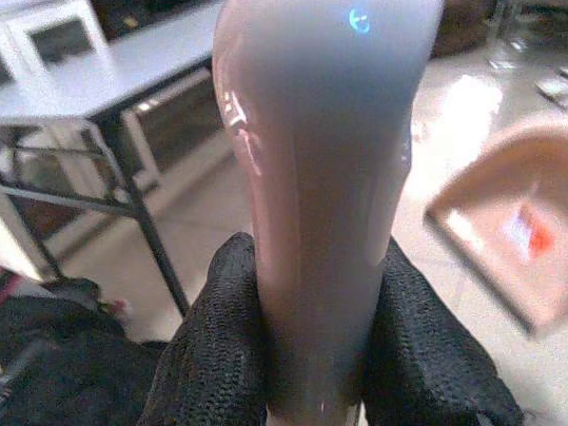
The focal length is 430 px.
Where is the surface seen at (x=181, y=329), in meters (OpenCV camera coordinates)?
(-0.017, 0.019, 0.070)

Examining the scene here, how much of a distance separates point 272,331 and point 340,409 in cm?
2.2

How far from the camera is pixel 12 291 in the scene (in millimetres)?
901

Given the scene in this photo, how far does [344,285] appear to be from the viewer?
0.061 metres

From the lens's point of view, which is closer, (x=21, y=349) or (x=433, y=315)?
(x=433, y=315)

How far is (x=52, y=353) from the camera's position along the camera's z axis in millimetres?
816

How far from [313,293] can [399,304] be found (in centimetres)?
1.5

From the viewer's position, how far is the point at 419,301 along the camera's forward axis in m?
0.068

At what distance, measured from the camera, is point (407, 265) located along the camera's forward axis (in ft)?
0.256

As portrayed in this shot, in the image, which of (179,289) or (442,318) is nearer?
(442,318)

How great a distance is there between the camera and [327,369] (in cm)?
6.9

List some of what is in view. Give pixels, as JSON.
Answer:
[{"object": "dustpan", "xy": [526, 234]}]

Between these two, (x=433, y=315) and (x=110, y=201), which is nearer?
(x=433, y=315)

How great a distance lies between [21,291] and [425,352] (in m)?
1.041

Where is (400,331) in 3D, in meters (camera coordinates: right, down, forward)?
(0.017, 0.018, 0.064)

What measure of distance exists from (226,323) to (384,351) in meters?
0.024

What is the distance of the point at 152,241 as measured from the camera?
0.836 meters

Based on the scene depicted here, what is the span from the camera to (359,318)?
65 millimetres
